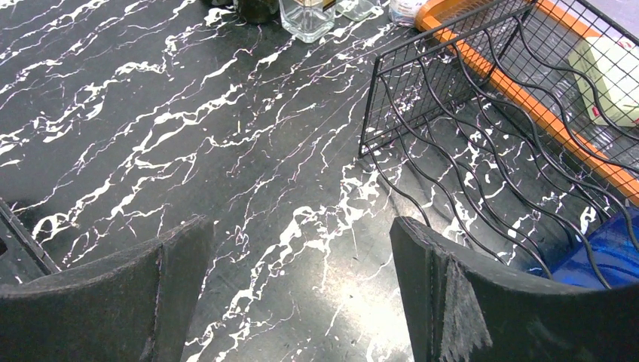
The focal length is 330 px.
Prompt: How much more must the gripper move forward for its fingers to be level with the bottle at (x=300, y=16)? Answer in inches.
Response: 14 inches

Prompt: The bottle at (x=300, y=16) is to the right of the end effector, true? Yes or no?
Response: no

